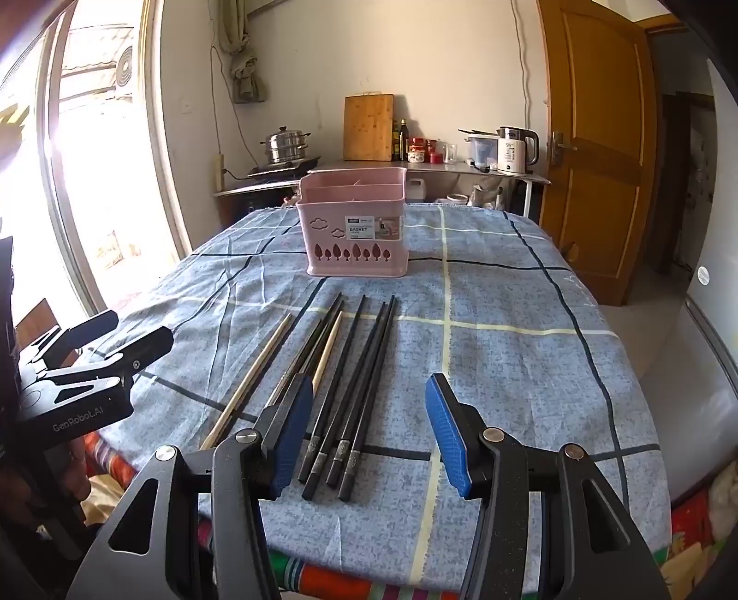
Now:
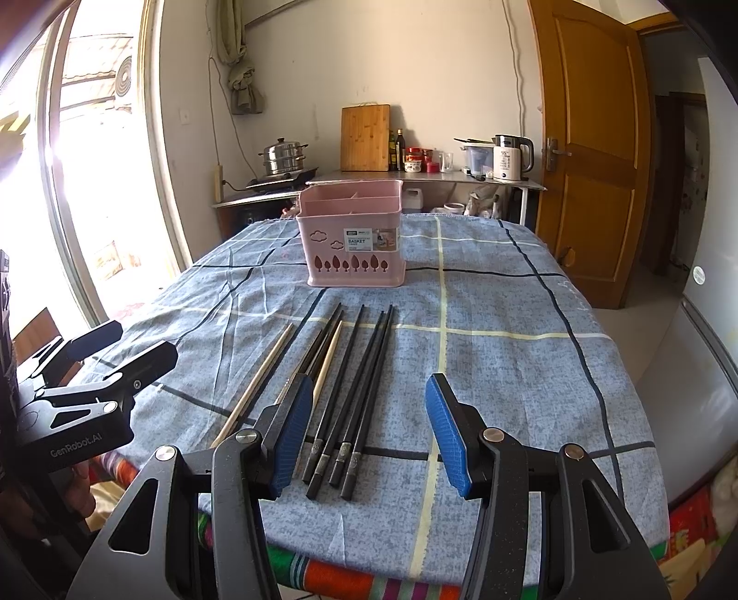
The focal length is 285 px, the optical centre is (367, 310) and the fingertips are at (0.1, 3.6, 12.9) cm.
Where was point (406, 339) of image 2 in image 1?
[409, 331]
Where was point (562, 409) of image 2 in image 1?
[569, 409]
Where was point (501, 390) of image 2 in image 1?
[506, 387]
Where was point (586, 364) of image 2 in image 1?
[593, 362]
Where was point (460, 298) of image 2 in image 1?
[465, 290]
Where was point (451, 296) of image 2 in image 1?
[456, 288]
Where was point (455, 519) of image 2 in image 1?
[457, 523]
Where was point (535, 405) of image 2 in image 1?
[541, 403]
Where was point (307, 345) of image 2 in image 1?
[306, 336]
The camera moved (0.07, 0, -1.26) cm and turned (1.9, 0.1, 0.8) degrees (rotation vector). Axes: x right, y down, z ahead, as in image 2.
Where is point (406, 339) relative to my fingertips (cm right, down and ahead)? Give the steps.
Same point in image 1: (409, 331)
Lens distortion: small
Corrected for the turn = (409, 331) rotated by (-1.9, -0.1, -0.8) degrees = (409, 340)
Parallax in x = 409 - 406 = 3 px, too small to triangulate
Depth by eye ≈ 30.4 cm
Right of the camera = (x - centre x) × depth / focal length = (406 - 367) × 30.4 / 285 = 4.2 cm
Down from the camera = (y - centre y) × depth / focal length = (339 - 310) × 30.4 / 285 = 3.1 cm
Offset = (right, down, depth) - fingertips = (4.2, 3.1, 30.4) - (0.1, 3.6, 12.9) = (4.1, -0.5, 17.5) cm
Would the fingertips close on that exact spot? no
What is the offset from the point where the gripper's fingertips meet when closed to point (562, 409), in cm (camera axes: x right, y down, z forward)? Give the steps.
Same point in image 1: (569, 409)
Lens distortion: too large to triangulate
Depth by eye ≈ 19.7 cm
Right of the camera ≈ 17.2 cm
Down from the camera ≈ 8.8 cm
Offset = (right, down, depth) - fingertips = (17.2, 8.8, 19.7) - (0.1, 3.6, 12.9) = (17.1, 5.2, 6.8) cm
Would the fingertips close on that exact spot? no
